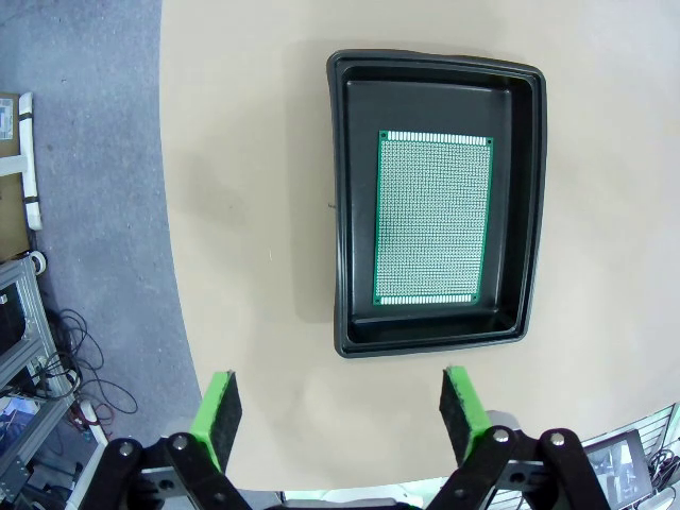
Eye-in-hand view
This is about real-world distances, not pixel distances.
Going straight from the point at (37,193) to the point at (13,266) covers 10.7 in.
Seen from the camera, the point at (257,106) lies at a depth of 8.8 in.
The depth of the point at (361,209) is 9.8 in.
Between the point at (624,15) and the point at (13,266), the more distant from the lens is the point at (13,266).
The distance between the lens and the point at (45,354) is 40.2 in.
The nearer to the camera, of the point at (379,124) and the point at (37,193), is the point at (379,124).
Measured in 3D, the distance from the point at (624,15) to the point at (361,209) is 11.4 in.
